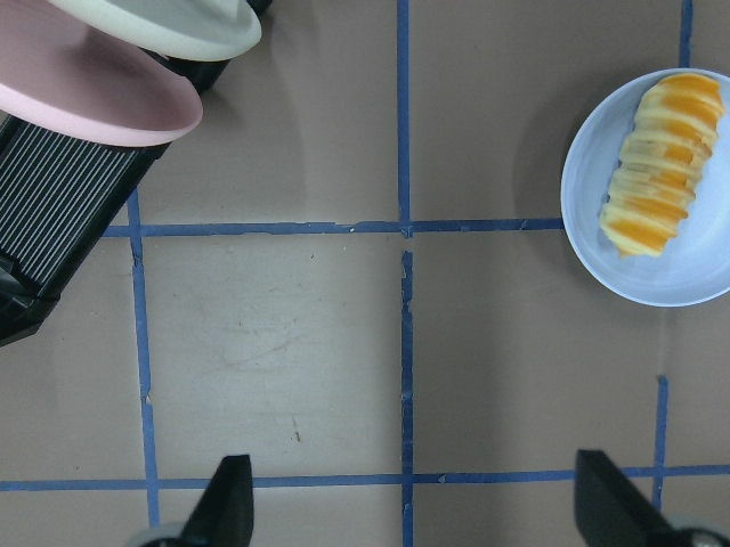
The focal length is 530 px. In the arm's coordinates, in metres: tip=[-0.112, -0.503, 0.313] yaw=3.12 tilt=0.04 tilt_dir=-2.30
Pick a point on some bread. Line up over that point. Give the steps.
Bread: at (667, 148)
Where the gripper would land: (375, 309)
Error right in the picture ≈ 0.234 m
Error up in the picture ≈ 0.131 m
Picture right, in the arm's axes = (cos(yaw), sin(yaw)) = (cos(3.12), sin(3.12)) = (-1.000, 0.022)
Picture up, in the arm's axes = (-sin(yaw), cos(yaw)) = (-0.022, -1.000)
Move = error right × picture right + error up × picture up = 0.234 × (-1.000, 0.022) + 0.131 × (-0.022, -1.000) = (-0.237, -0.126) m
New position = tip + move = (-0.112, -0.503) + (-0.237, -0.126) = (-0.349, -0.629) m
Distance to move = √((-0.237)² + (-0.126)²) = 0.268 m
Lined up before the move (within 0.02 m)? 0.268 ≥ 0.02, so no
